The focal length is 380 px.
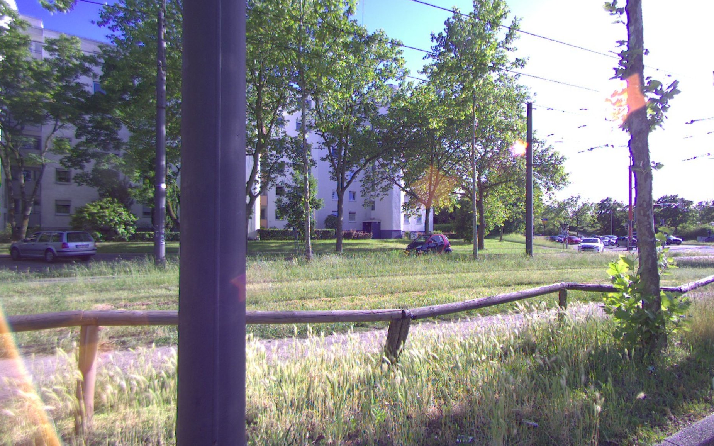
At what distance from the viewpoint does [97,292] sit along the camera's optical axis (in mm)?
8139

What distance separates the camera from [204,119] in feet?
6.00

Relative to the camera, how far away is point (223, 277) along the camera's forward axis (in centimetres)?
1052

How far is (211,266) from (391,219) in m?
41.8

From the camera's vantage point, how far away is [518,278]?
10.6 meters

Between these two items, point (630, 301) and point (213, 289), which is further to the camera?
point (213, 289)

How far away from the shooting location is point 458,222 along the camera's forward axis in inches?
1911

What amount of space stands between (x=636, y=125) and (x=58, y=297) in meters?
8.96

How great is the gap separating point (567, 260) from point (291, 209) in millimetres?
24996

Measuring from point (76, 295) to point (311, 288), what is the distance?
15.2 feet

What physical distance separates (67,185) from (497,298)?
40857 mm

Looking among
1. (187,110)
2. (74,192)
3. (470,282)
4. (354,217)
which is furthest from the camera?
(354,217)

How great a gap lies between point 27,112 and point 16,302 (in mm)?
24218

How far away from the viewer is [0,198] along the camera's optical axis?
104 ft

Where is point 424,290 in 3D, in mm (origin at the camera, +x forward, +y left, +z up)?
(8528, -1521, -1462)

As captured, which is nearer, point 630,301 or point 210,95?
point 210,95

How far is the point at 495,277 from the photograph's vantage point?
10792 millimetres

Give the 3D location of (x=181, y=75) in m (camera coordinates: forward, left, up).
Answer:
(1.83, 0.83, 0.67)

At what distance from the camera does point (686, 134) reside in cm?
1895

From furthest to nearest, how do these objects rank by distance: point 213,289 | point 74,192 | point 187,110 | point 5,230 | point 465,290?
point 74,192 > point 5,230 > point 465,290 > point 213,289 > point 187,110

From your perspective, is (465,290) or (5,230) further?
(5,230)

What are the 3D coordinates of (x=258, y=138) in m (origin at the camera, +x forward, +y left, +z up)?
(21.36, 5.45, 4.50)

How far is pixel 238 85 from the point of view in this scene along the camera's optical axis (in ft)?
6.48
